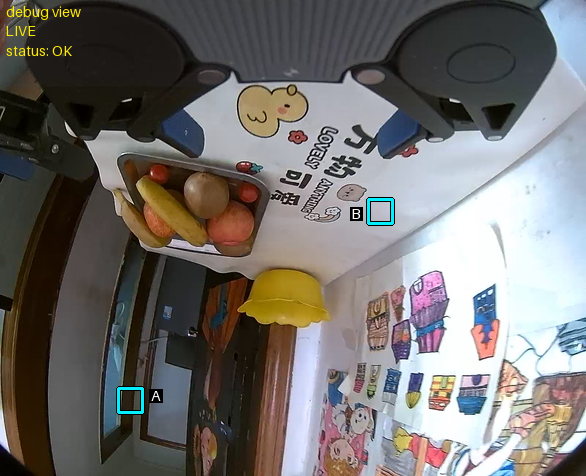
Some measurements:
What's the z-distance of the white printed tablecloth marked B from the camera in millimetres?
358
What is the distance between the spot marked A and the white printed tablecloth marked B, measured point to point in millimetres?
2673
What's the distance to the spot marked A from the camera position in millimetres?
1763
